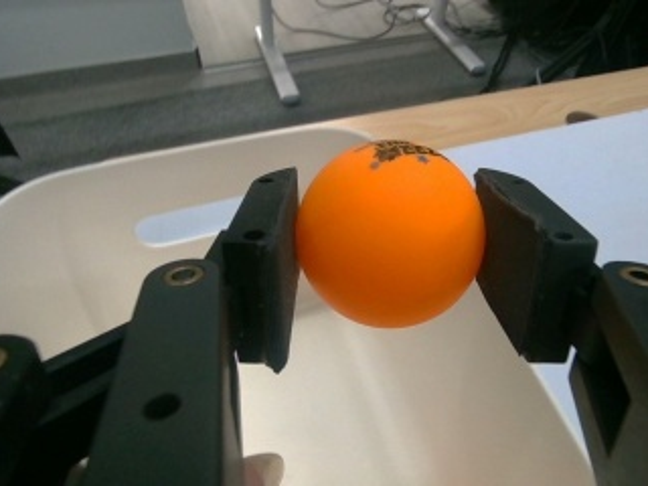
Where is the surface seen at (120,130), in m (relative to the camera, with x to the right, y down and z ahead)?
(-0.669, -0.372, 1.504)

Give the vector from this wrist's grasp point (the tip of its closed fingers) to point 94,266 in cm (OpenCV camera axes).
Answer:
(-13.3, 1.7, 13.2)

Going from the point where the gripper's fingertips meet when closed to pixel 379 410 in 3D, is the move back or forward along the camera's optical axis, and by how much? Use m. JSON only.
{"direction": "forward", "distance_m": 0.172}

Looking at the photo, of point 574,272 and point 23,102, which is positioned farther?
point 23,102

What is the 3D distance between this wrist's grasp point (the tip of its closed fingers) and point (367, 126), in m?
0.410

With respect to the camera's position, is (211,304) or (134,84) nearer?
(211,304)

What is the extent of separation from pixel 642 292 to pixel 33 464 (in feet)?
0.309

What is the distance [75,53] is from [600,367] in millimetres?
1935

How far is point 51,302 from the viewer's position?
0.728 ft

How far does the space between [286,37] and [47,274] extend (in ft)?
6.328

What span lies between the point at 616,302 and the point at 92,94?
73.08 inches

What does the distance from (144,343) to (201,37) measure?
6.830 ft

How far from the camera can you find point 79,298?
240mm

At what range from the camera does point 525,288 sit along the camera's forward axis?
0.083m

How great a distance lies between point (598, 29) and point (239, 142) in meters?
1.641

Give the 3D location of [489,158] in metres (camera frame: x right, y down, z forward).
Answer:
(0.168, -0.085, 0.433)

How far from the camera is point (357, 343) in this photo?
30.8cm

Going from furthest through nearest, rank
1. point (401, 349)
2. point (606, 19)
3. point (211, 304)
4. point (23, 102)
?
point (23, 102), point (606, 19), point (401, 349), point (211, 304)

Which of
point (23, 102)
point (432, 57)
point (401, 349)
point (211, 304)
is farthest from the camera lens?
point (432, 57)

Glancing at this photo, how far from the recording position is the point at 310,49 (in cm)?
186.7

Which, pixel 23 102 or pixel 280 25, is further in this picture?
pixel 280 25

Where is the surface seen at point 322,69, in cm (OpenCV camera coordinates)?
(-0.1, -69.6, 177.0)

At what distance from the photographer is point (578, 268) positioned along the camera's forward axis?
0.077m

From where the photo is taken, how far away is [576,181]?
41.4cm

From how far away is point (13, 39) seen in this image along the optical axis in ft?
5.085

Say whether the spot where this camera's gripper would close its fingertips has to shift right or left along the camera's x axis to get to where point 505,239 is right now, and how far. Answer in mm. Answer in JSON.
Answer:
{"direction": "right", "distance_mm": 25}

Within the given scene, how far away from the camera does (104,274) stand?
0.809ft
